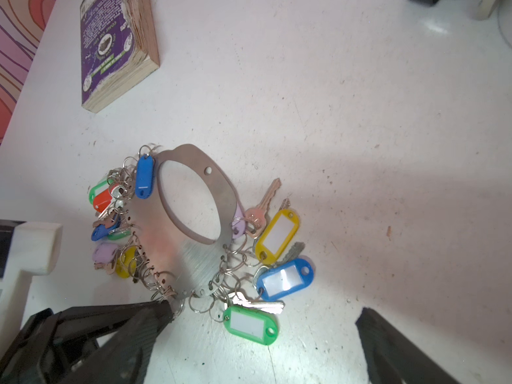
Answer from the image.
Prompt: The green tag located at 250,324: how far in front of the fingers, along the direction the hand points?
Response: 5.8cm

